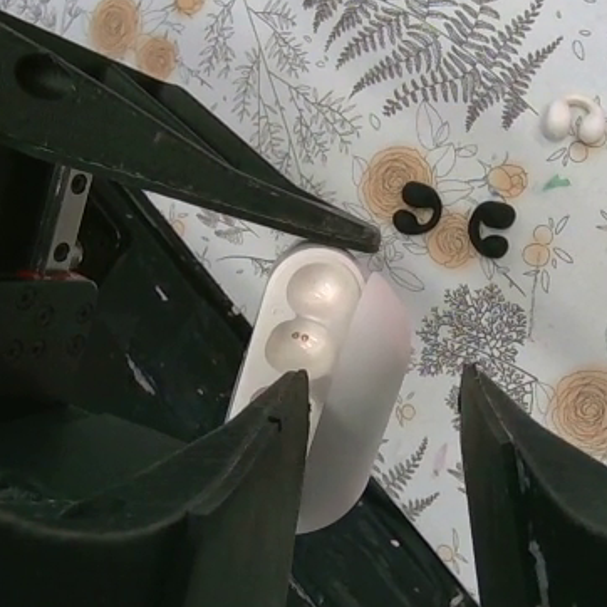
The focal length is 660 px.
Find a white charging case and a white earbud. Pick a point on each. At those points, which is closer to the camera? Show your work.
White charging case: pixel (331, 322), depth ≈ 15.3 cm
White earbud: pixel (559, 116), depth ≈ 30.5 cm
Compare the depths: 15.3 < 30.5
Closer: white charging case
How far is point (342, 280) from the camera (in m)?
0.153
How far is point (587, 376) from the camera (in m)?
0.307
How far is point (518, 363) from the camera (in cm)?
31.8
